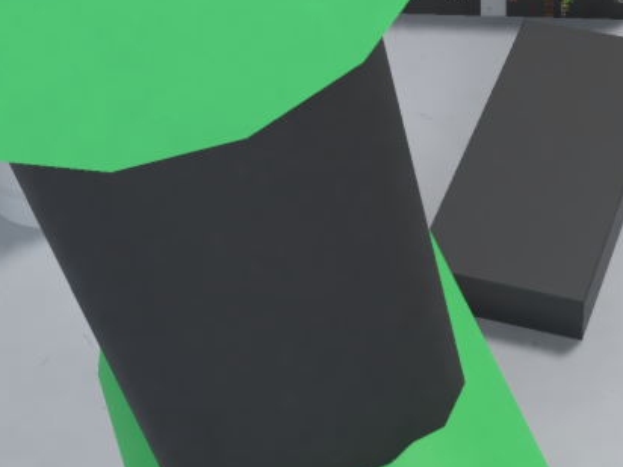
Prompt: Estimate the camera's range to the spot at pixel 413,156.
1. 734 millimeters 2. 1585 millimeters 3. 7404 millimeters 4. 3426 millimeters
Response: 1.

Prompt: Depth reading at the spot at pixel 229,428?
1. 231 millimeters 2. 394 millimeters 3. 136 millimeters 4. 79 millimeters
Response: 2.

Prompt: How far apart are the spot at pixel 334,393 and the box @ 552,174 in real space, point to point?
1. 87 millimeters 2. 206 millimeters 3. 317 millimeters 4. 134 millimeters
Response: 3.

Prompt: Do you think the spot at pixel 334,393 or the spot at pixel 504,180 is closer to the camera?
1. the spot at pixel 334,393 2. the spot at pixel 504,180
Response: 1.

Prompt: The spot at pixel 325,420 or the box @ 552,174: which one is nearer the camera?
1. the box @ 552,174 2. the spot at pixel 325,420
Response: 2.

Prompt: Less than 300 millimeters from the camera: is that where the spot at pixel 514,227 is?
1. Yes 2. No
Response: 2.

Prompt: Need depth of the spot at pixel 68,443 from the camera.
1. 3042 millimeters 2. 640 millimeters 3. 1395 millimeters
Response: 2.

